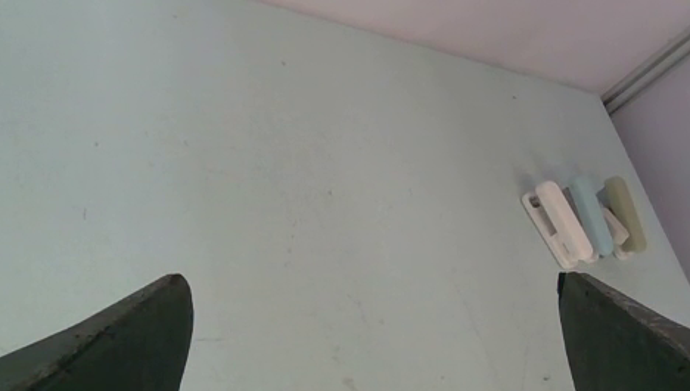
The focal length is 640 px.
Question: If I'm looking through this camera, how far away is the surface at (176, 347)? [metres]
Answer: 0.14 m

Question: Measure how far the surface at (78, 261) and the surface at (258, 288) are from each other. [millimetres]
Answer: 140 mm

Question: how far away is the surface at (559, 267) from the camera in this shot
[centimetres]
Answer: 75 cm

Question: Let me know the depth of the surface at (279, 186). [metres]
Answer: 0.60 m

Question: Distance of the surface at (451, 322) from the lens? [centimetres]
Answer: 62 cm

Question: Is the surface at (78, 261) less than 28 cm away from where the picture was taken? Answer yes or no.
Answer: no

